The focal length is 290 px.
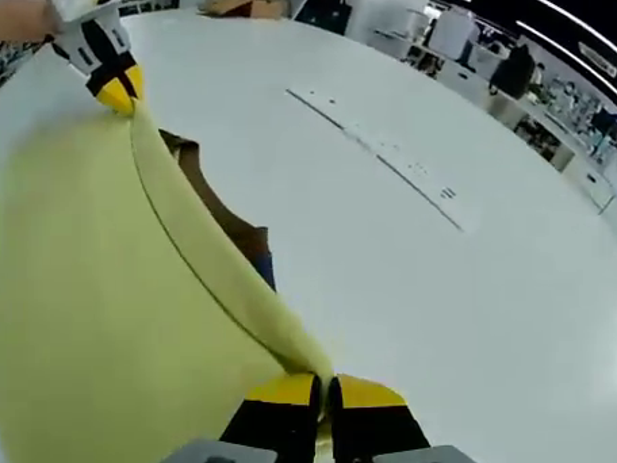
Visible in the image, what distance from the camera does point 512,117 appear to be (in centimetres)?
307.3

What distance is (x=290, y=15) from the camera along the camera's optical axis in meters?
1.086

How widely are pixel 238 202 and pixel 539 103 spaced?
5.134 metres

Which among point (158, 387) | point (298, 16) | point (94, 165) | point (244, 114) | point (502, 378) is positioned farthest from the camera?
point (298, 16)

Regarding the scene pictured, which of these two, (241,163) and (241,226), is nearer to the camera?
(241,226)

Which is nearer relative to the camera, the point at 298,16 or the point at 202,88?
the point at 202,88

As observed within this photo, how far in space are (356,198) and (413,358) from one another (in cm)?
13.2

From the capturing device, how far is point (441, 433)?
113mm

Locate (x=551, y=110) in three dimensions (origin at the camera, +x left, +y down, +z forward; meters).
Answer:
(-3.948, -2.060, 3.126)

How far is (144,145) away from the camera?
0.203 meters

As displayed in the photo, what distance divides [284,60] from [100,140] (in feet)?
1.312

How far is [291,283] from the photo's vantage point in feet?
0.532

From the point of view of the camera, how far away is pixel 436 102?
0.530m

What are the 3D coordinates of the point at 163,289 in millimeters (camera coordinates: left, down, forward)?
(74, 28, 129)

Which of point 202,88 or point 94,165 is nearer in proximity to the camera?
point 94,165

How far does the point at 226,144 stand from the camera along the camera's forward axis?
0.802ft

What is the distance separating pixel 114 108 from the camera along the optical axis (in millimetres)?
223

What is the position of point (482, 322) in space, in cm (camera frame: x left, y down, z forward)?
(-12.3, 6.4, 16.9)

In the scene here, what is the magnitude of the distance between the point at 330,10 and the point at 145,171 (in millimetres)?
1547

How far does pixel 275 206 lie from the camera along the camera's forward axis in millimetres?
202

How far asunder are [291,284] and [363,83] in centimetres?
45.3

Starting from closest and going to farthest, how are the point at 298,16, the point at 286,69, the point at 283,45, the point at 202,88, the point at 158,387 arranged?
the point at 158,387 → the point at 202,88 → the point at 286,69 → the point at 283,45 → the point at 298,16

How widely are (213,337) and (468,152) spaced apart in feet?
1.381
